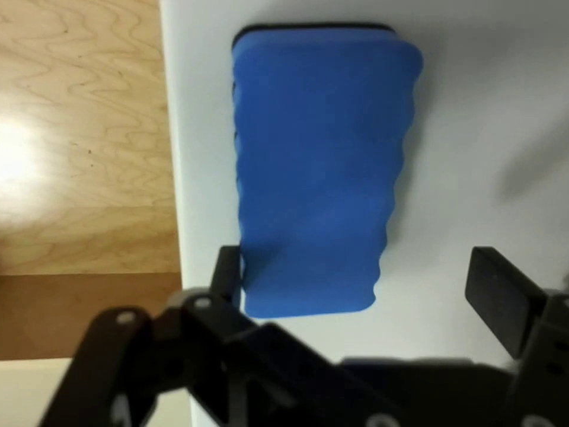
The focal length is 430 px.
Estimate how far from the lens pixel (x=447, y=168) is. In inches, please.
6.7 inches
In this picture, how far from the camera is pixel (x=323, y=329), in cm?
21.5 centimetres
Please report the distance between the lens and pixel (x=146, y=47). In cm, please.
28.8 centimetres
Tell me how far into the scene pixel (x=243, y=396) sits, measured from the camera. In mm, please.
98 millimetres
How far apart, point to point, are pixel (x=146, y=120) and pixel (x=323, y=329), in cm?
20.1 centimetres
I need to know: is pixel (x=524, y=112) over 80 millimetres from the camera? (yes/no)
yes
